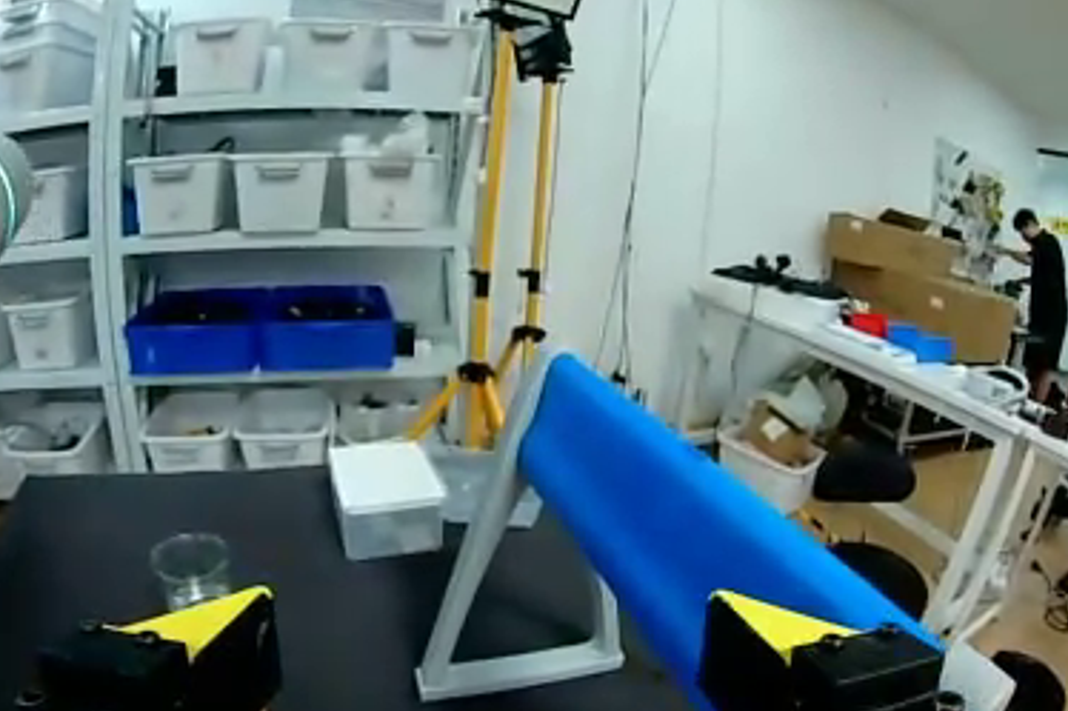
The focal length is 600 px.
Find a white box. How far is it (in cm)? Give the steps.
Location: (389, 492)
Opposite edges: (337, 506), (444, 492)
Size in the image = √((444 − 337)² + (506 − 492)²) = 108 px
Actual size ≈ 10.6 cm
Depth = focal length × actual size / size in the image = 600 × 10.6 / 108 = 58.9 cm
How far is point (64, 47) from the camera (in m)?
1.298
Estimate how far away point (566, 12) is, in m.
1.523
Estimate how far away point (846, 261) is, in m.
2.780
